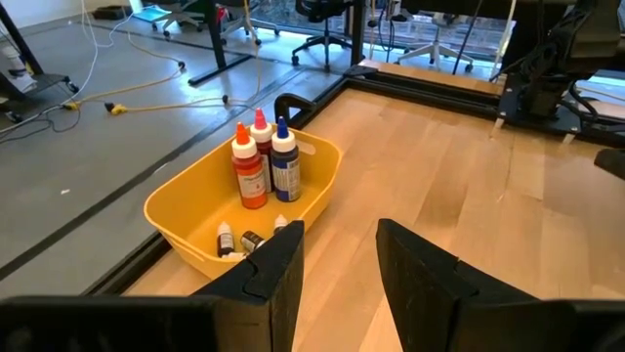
Let's figure out how wide the red bottle at (246, 156) is. [cm]
Answer:
Approximately 3.3 cm
Distance between the small vial at (248, 240) and the red bottle at (246, 156) please
[cm]
Answer:
Approximately 9.6 cm
camera to the small vial at (248, 240) distance pls
[cm]
Answer:
Approximately 36.1 cm
Tell me how far into the scene the yellow plastic bin at (193, 201) sits, measured from the camera. [cm]
Answer:
Approximately 38.1 cm
